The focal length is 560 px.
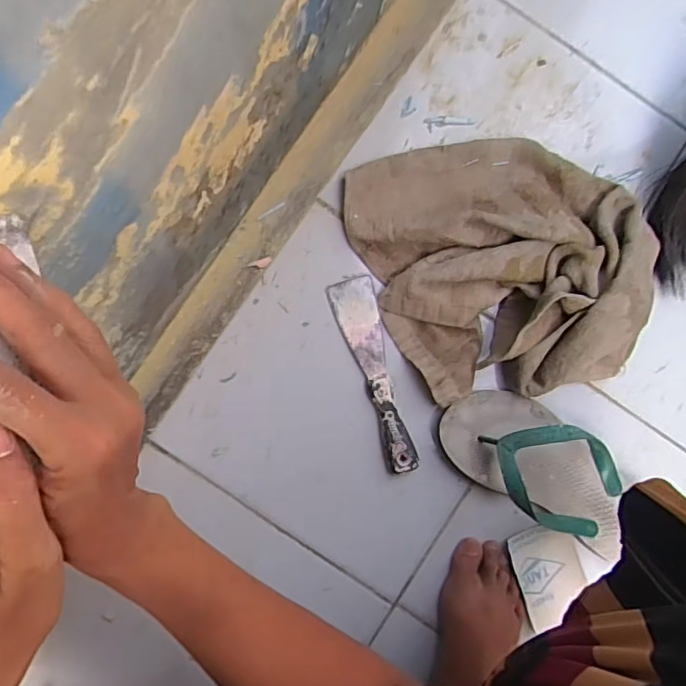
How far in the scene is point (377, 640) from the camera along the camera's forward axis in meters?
0.559

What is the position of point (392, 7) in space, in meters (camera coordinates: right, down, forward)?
(0.053, -0.358, 0.600)

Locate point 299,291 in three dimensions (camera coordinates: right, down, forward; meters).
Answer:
(-0.045, -0.054, 0.582)

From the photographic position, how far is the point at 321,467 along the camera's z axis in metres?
0.572

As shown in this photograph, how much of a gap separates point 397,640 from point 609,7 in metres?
0.712

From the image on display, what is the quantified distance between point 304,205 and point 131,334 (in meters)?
0.223

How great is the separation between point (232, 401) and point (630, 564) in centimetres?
37.2

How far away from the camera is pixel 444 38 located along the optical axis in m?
0.608

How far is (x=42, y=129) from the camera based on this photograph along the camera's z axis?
0.768 feet

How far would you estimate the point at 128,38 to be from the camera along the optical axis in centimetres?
24.7

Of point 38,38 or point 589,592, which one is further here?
point 589,592

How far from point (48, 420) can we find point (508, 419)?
0.458 metres

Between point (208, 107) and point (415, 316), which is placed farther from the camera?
point (415, 316)

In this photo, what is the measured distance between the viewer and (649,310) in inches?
22.00

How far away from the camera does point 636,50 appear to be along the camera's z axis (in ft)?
2.049

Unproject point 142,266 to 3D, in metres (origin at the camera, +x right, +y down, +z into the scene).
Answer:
(-0.149, -0.057, 0.419)

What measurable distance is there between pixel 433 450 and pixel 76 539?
38.1 cm

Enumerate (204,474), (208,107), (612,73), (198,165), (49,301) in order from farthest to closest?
(612,73) → (204,474) → (198,165) → (208,107) → (49,301)

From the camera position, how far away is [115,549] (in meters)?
0.269

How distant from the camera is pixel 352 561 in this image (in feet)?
1.864

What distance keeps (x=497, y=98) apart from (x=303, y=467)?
0.443 metres

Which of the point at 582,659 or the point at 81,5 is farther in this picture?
the point at 582,659

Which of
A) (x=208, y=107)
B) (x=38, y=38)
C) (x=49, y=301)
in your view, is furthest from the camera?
(x=208, y=107)
